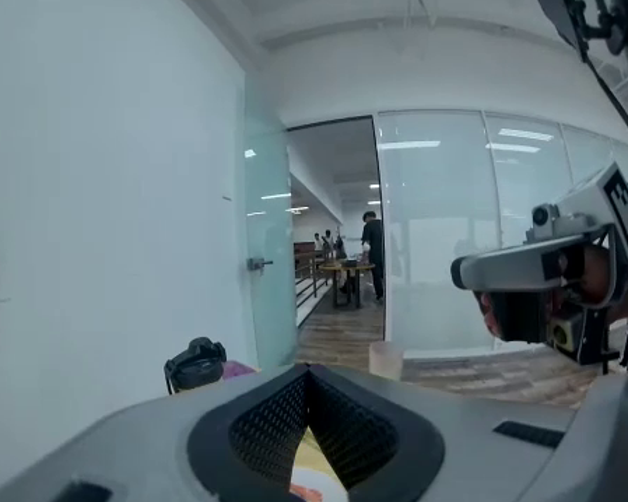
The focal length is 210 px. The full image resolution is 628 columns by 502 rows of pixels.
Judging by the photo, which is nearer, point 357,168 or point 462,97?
point 462,97

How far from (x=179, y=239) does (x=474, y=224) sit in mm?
2232

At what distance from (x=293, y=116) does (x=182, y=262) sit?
6.112 feet

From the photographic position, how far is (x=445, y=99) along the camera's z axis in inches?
64.35

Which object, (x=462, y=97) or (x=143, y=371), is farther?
(x=462, y=97)

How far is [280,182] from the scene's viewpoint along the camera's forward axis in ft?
6.078

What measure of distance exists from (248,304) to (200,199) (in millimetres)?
687

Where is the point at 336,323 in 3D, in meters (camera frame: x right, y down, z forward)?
(0.324, 1.042, 2.911)

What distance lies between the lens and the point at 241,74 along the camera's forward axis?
1.294m

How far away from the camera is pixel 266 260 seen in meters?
1.494

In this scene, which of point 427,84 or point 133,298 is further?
point 427,84

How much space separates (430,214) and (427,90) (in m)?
1.260

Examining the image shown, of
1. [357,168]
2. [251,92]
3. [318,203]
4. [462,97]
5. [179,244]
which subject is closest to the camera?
[179,244]

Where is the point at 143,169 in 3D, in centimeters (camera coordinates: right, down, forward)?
(-64.9, -32.0, 64.9)

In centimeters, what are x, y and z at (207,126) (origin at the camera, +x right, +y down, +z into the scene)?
(-57.9, -69.5, 100.0)

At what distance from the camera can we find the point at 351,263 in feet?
11.644

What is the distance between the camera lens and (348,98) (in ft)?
6.047

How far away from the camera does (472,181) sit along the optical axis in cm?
165.6

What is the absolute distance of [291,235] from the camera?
2.071 m

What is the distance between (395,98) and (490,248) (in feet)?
5.494

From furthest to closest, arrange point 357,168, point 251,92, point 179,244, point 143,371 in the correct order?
point 357,168 > point 251,92 > point 179,244 > point 143,371

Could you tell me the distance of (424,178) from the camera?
1.761 metres

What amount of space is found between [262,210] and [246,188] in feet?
0.740
